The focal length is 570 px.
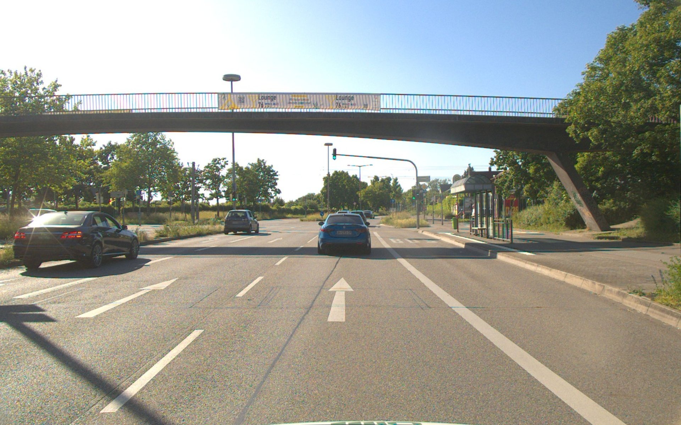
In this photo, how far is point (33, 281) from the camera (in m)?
13.4

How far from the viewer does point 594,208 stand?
2923 cm

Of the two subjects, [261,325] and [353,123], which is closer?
[261,325]

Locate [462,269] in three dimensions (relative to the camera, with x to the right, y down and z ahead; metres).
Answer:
(3.00, 1.49, 14.74)

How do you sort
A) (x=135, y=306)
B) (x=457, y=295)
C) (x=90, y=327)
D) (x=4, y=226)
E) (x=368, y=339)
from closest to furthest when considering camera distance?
1. (x=368, y=339)
2. (x=90, y=327)
3. (x=135, y=306)
4. (x=457, y=295)
5. (x=4, y=226)

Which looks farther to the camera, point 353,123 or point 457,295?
point 353,123

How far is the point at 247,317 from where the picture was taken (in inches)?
331

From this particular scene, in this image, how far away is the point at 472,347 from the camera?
21.9 ft

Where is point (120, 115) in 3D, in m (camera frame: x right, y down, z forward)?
(-11.06, -4.37, 28.01)

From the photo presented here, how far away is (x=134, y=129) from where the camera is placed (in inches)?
1157

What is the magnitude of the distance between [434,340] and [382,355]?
0.97 m

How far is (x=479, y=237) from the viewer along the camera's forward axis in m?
26.1

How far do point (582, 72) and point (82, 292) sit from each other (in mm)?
20628

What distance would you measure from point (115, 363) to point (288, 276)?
24.5 feet

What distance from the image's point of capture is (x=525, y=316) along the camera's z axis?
8.53 meters

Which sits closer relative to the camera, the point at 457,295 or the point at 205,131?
the point at 457,295

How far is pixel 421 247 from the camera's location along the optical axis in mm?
23267

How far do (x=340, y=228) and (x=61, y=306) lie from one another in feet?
34.7

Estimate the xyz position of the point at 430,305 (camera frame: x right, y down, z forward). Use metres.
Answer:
(1.39, 1.53, 9.45)

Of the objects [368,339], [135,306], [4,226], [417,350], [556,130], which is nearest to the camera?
[417,350]

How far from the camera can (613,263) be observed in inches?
557

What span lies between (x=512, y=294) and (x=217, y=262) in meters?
9.54

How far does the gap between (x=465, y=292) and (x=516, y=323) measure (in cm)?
294
